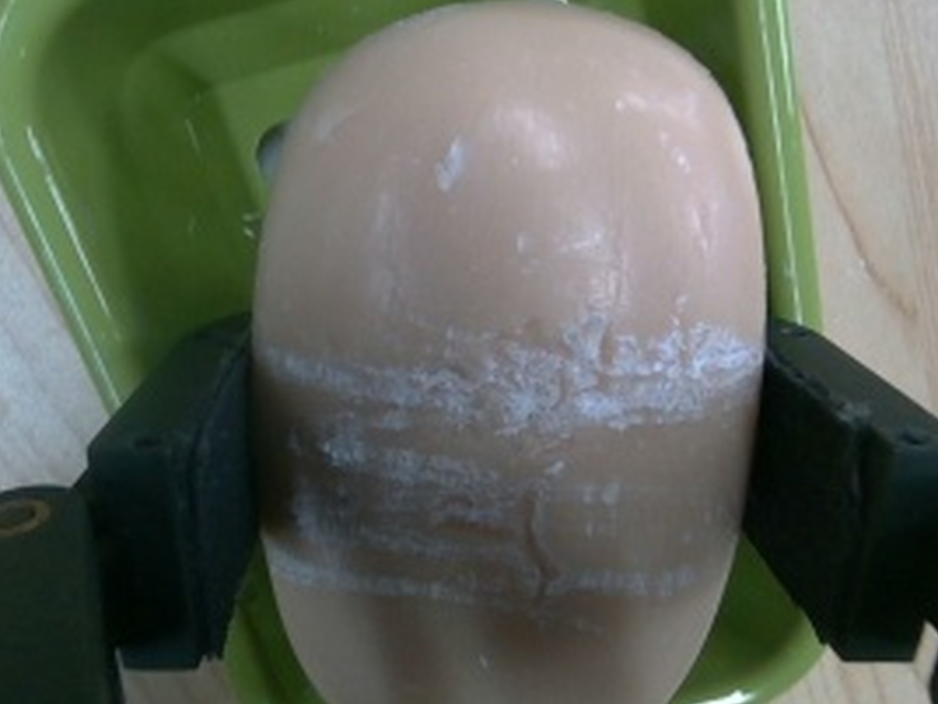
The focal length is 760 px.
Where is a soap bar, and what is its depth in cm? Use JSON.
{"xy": [509, 278], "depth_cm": 7.0}
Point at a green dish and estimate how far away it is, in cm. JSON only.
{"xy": [169, 26], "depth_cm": 9.9}
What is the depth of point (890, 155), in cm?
13.7
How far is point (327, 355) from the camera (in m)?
0.076
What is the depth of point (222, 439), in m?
0.075
